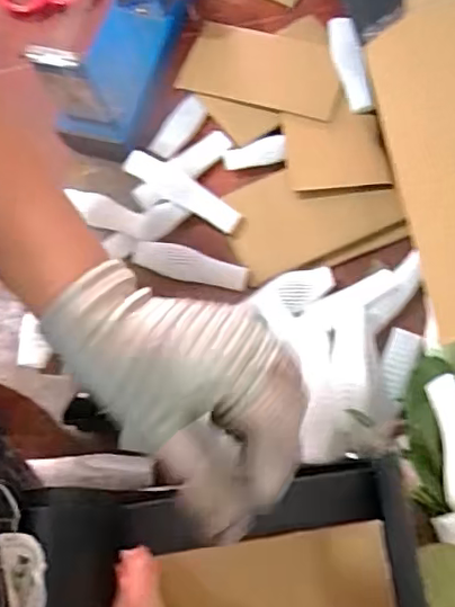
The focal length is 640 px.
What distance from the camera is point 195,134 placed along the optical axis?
0.531 meters

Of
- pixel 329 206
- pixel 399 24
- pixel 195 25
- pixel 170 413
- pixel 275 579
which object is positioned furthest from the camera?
pixel 195 25

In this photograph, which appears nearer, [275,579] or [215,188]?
[275,579]

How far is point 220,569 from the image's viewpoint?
0.353 meters

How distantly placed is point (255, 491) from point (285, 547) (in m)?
0.063

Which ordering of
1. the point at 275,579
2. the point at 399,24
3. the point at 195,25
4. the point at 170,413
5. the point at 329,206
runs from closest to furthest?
the point at 170,413
the point at 275,579
the point at 399,24
the point at 329,206
the point at 195,25

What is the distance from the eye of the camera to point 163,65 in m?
0.539

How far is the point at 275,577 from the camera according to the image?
0.348 meters

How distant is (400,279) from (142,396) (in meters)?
0.238

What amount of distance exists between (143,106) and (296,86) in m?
0.130

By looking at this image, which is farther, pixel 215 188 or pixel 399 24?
pixel 215 188

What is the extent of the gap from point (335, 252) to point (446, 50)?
0.171 m

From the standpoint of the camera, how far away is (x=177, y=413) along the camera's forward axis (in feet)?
0.990

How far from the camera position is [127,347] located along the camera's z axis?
0.305m

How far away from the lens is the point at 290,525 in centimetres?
36.3

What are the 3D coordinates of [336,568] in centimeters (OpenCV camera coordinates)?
(5.7, 13.4, 34.4)

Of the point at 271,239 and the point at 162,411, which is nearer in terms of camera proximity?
the point at 162,411

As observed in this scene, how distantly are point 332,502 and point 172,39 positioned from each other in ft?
1.337

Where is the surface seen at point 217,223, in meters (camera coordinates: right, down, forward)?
(-0.007, -0.064, 0.499)

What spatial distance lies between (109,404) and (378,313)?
0.749ft

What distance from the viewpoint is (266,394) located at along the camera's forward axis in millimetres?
294

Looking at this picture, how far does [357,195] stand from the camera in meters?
0.485

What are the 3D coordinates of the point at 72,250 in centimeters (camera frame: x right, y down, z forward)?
(-7.9, -2.9, 34.0)
